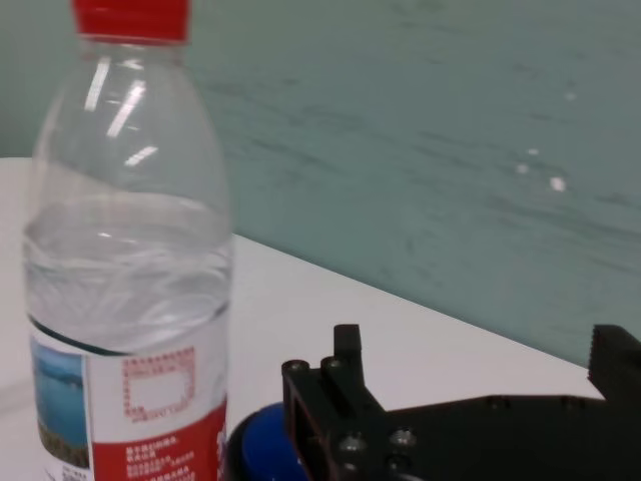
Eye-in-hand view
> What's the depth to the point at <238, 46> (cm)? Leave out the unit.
56.2
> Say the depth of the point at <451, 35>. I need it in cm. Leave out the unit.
43.4
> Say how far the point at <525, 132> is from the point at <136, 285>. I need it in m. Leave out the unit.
0.322
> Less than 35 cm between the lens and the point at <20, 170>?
No.
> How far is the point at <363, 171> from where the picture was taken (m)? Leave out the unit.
0.512
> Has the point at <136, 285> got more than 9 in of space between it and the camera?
No.
